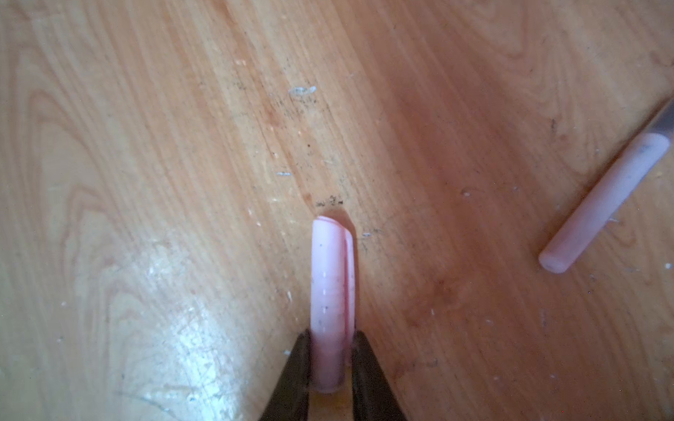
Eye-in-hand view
Operator: Report the depth value at the pink cap seen at (332, 282).
Robot: ~9.8 centimetres.
Operator: Depth of the spot at pixel (322, 271) from the viewer?
Robot: ~9.8 centimetres.
Operator: Distance, the pink cap seen at (332, 282) to the spot at pixel (375, 21)?
Robot: ~11.7 centimetres.
Operator: What's the distance to the spot at pixel (363, 125) from the camera position?
Robot: ~11.2 centimetres.
